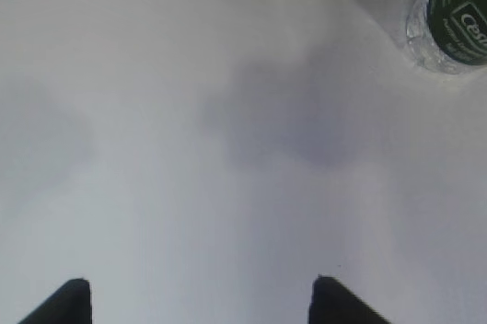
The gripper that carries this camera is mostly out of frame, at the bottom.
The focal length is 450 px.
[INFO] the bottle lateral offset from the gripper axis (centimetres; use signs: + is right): +13.6
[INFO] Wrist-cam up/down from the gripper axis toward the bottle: up
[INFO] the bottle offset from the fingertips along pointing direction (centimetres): 16.7
